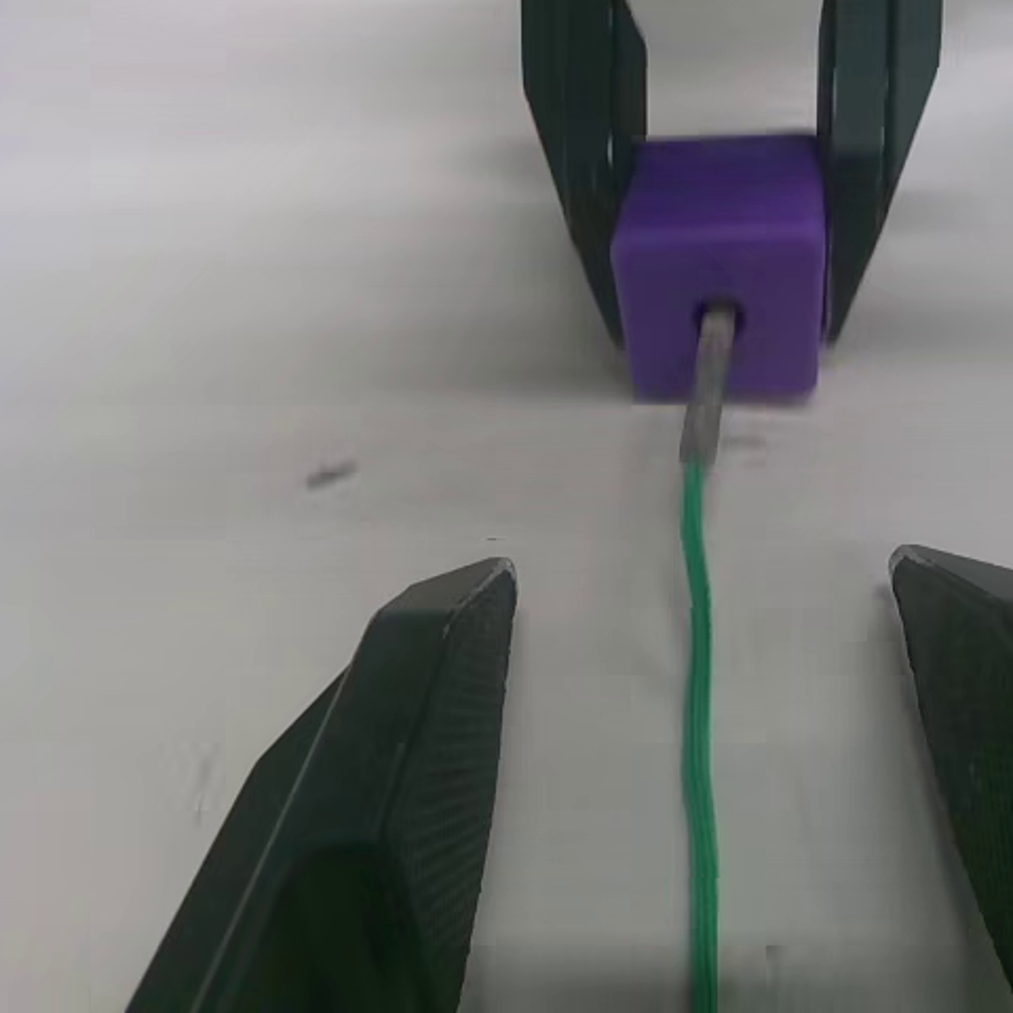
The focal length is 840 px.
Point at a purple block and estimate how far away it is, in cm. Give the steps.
Pixel: (722, 216)
Edge pixels: (615, 268), (824, 268)
Size in the image = 824 − 615 = 209 px
True size ≈ 2.8 cm
Distance from the camera = focal length × true size ÷ size in the image = 840 × 2.8 ÷ 209 = 11.3 cm
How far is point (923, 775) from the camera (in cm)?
9.1
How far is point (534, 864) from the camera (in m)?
0.087
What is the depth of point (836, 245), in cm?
11.7
